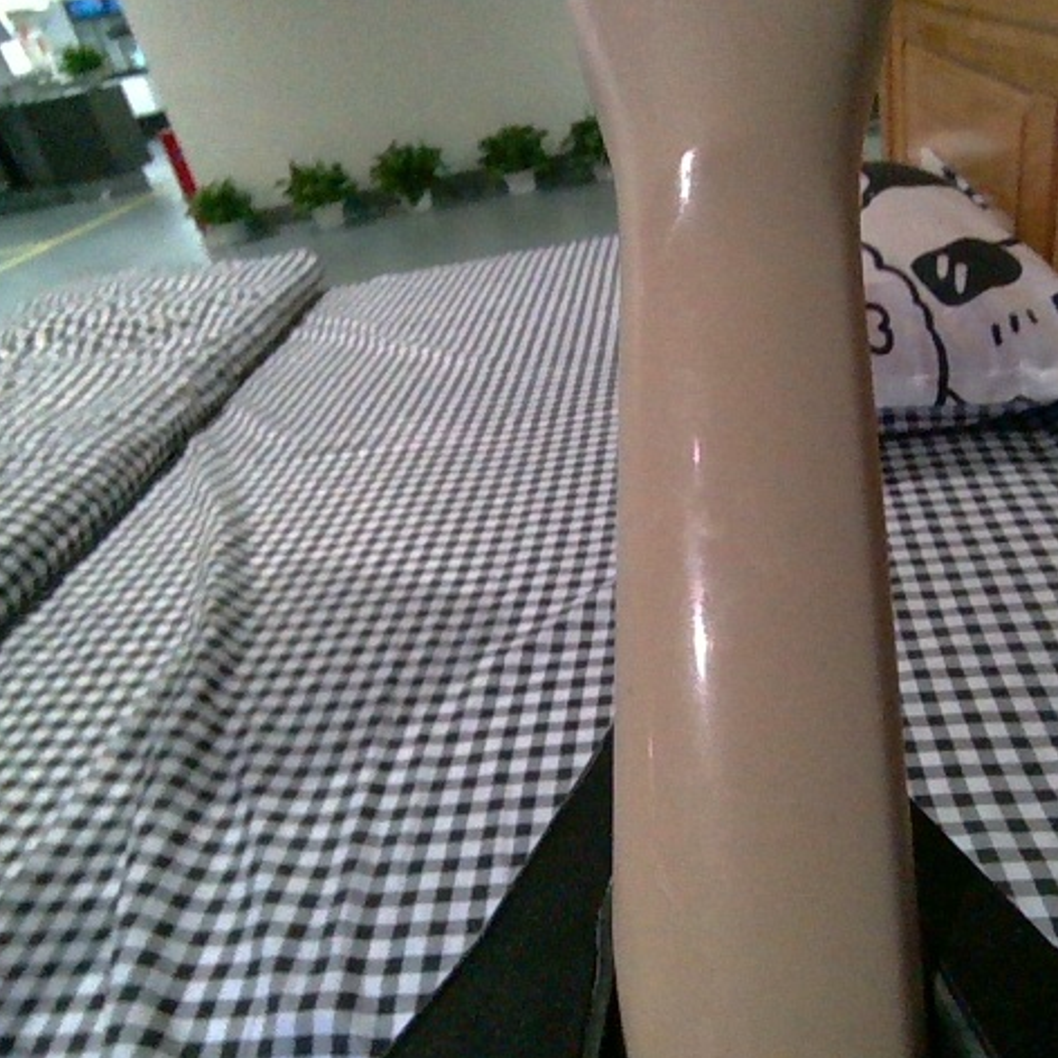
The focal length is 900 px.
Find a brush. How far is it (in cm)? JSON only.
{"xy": [749, 444], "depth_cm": 8.0}
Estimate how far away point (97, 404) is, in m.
1.072
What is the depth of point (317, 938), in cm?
49.2
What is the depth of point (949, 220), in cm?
75.5
